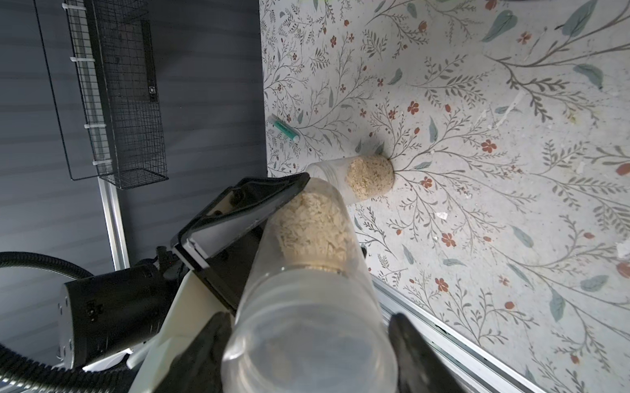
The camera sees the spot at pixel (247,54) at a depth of 0.710 meters.
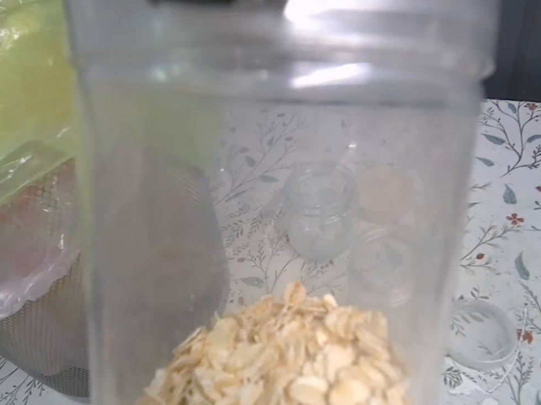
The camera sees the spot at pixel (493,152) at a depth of 0.473 meters.
